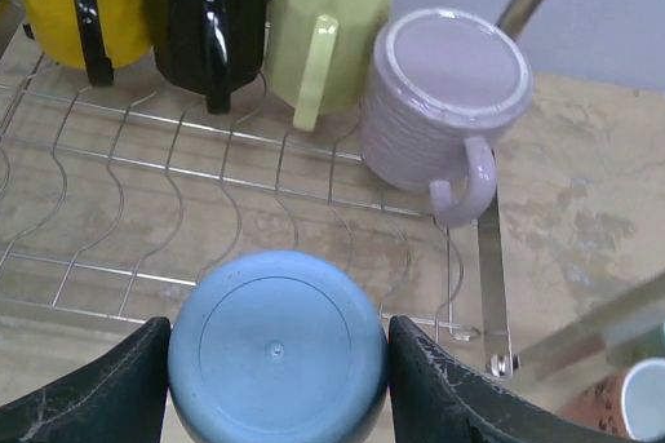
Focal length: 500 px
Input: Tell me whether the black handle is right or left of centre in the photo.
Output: left
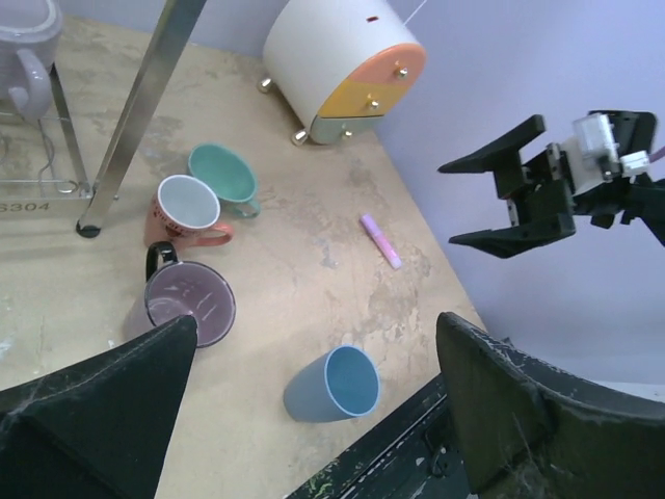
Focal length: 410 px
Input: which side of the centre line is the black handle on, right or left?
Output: left
